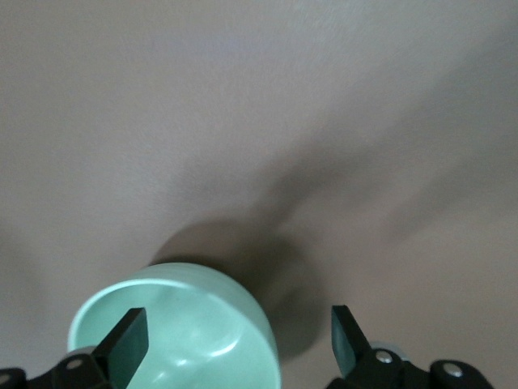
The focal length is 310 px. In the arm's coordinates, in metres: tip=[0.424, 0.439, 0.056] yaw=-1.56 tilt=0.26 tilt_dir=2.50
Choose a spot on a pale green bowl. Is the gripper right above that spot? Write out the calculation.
Pale green bowl: at (211, 336)
Where the gripper would land: (259, 251)
Offset right in the image ~ -0.037 m
Offset up in the image ~ -0.074 m
Image right, in the arm's axes = (cos(yaw), sin(yaw)) = (cos(-1.56), sin(-1.56)) = (0.011, -1.000)
Image up, in the arm's axes = (-sin(yaw), cos(yaw)) = (1.000, 0.011)
Move = offset right * image right + offset up * image up = -0.037 * (0.011, -1.000) + (-0.074) * (1.000, 0.011) = (-0.074, 0.036) m
New position = tip + move = (0.424, 0.439) + (-0.074, 0.036) = (0.350, 0.475) m
Distance to move = sqrt((-0.074)**2 + 0.036**2) = 0.082 m
Lined up (within 0.02 m)? 0.082 >= 0.02, so no
